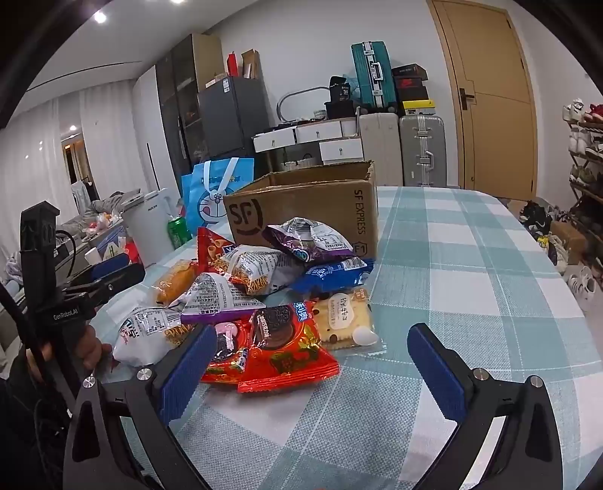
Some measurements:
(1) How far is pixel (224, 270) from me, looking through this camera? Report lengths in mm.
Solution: It's 260 mm away.
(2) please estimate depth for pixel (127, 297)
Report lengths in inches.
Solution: It's about 12.6 in away.
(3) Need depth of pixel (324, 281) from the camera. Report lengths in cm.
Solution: About 21.3 cm.
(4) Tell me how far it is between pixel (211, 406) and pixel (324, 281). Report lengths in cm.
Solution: Around 15.0 cm.
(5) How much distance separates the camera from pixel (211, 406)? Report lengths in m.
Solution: Roughly 0.148 m.
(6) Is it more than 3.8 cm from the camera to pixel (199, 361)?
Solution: yes
